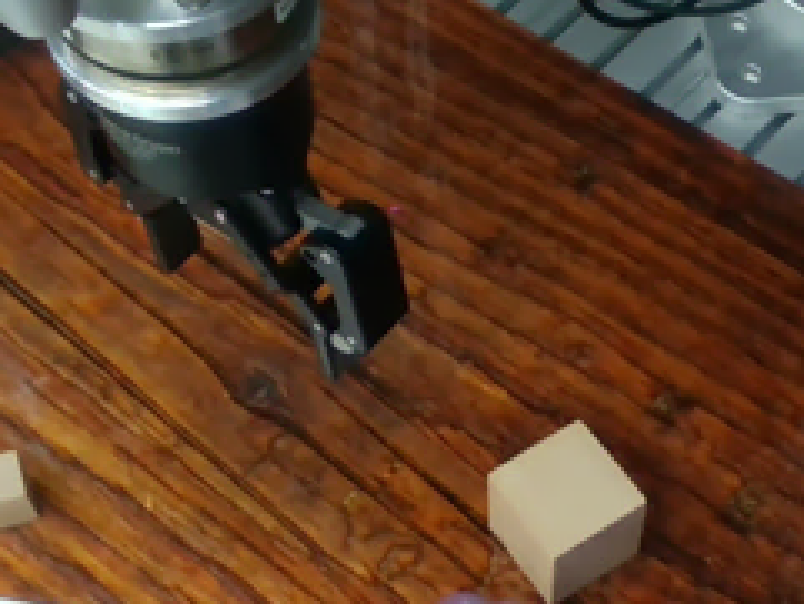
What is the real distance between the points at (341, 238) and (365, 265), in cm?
2.3
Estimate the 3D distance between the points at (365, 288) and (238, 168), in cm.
6.5
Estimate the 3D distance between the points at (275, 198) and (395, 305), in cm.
6.5
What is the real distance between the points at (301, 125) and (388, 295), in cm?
7.6
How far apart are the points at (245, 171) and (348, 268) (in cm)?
4.9
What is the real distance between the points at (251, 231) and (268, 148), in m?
0.048
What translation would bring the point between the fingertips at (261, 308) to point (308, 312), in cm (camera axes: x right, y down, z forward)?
2.9, 0.7, -6.1
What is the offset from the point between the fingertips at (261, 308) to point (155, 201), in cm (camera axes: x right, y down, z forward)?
-3.1, -3.6, -5.5
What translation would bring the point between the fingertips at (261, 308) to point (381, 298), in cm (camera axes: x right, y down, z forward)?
5.8, 0.2, -6.5
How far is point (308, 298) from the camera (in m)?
0.582
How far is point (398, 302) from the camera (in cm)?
58.3
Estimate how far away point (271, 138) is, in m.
0.524
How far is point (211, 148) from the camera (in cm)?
51.3
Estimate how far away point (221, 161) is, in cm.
51.9
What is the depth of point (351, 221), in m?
0.544
